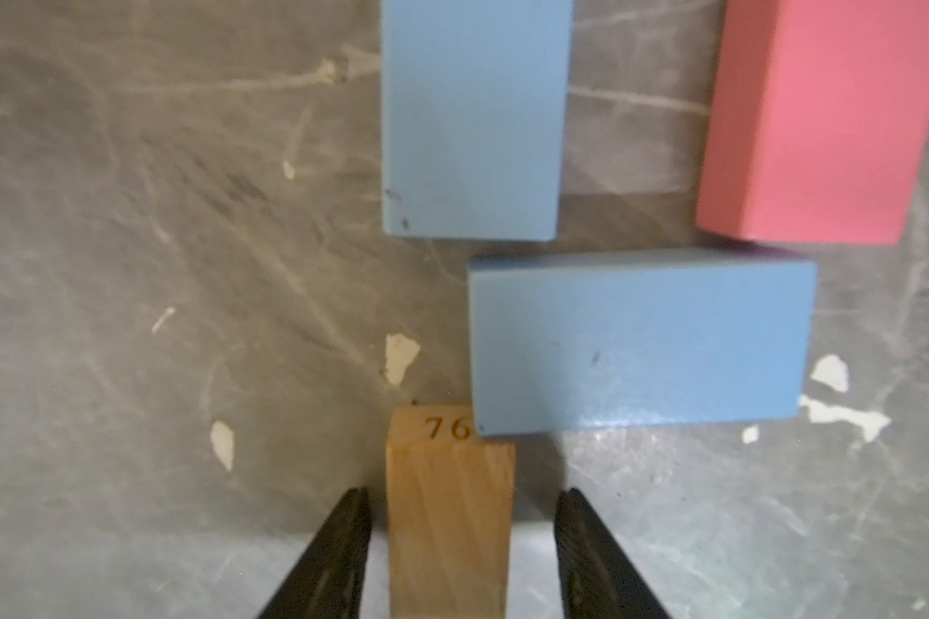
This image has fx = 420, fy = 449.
the plain tan wood block at (448, 554) fingertip range - 0.4 in
sideways alignment to the crosswise light blue block at (638, 341) - right by 1.3 in
fingertip offset to the lengthwise light blue block at (472, 73) - right by 0.1 in, up by 3.3 in and forward by 0.3 in
left-right and up-down from the gripper's centerline to the pale pink block at (827, 73) - right by 2.3 in and up by 3.3 in
